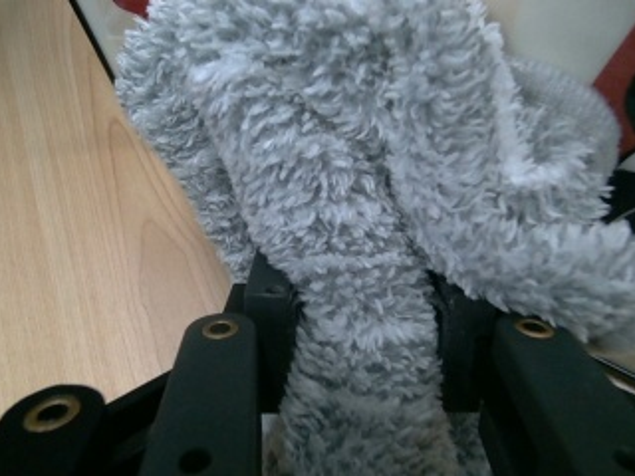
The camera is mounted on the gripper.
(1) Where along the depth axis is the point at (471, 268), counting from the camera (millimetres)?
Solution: 76 millimetres
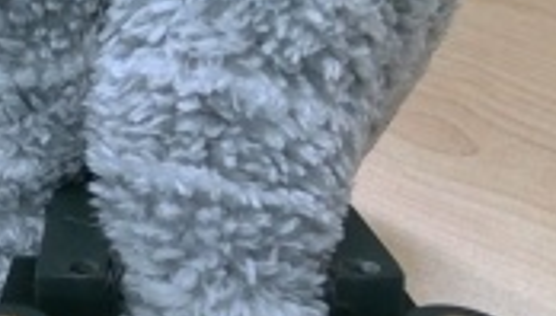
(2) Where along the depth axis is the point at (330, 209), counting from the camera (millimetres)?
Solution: 81 millimetres
